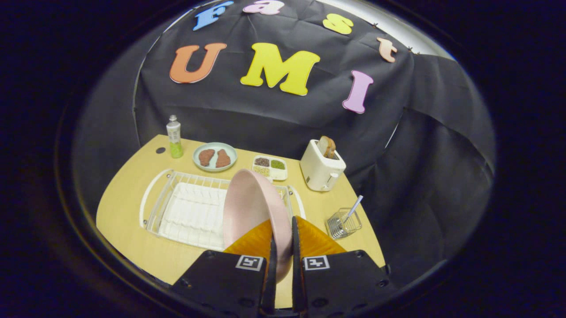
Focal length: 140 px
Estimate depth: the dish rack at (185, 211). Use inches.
12.8 inches

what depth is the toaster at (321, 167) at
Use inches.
20.9 inches

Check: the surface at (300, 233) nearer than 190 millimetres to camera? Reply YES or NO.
YES

